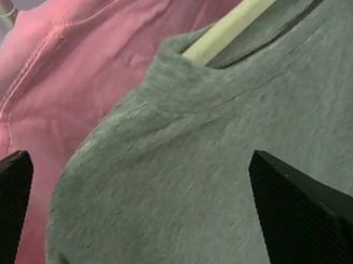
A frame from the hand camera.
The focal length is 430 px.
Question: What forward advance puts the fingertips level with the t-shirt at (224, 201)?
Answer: Roughly 24 millimeters.

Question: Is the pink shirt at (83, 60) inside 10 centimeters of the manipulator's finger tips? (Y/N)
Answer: Y.

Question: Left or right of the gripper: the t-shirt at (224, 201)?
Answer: Right.

